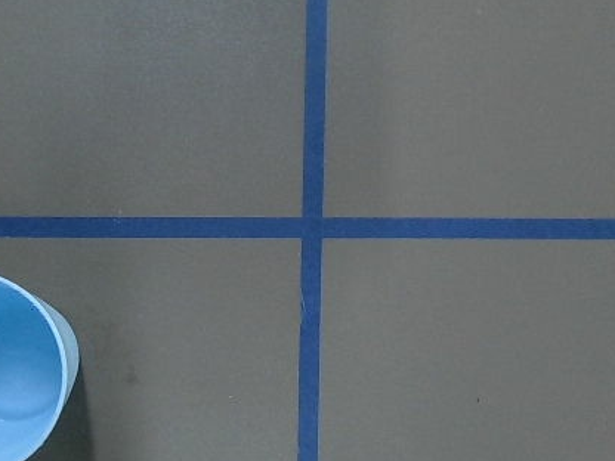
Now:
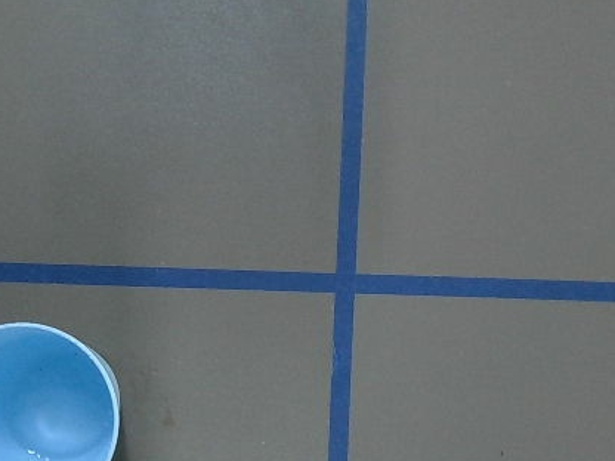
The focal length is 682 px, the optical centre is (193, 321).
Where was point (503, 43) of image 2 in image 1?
out of view
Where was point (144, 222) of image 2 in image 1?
[99, 169]
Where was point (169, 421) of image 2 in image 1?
[132, 377]
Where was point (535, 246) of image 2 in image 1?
[510, 183]
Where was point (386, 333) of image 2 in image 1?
[356, 278]
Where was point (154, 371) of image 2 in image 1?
[115, 326]
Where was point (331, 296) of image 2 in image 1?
[298, 241]
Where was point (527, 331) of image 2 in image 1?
[502, 273]
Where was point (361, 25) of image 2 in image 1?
out of view
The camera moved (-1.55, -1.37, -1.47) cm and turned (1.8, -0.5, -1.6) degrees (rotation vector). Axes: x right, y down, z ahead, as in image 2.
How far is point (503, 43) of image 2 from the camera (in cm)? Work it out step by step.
Same point in image 1: out of view, so can't triangulate
Depth by eye ≈ 34.2 cm
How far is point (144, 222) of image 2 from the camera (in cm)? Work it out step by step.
Same point in image 1: (99, 169)
Lens distortion: small
With the camera's turn undone = (99, 169) rotated by (-1.8, 0.5, 1.6) degrees = (110, 189)
Shift in x = 110 - 144 = -34 px
Pixels from centre = 110 - 193 = -83 px
Depth = (focal length × move right - pixels from centre × move ahead) / shift = (682 × (-1.55) - (-83) × (-1.47)) / (-34) = (-1057.1 - 122.01) / (-34) = -1179.11 / (-34) = 34.7 cm
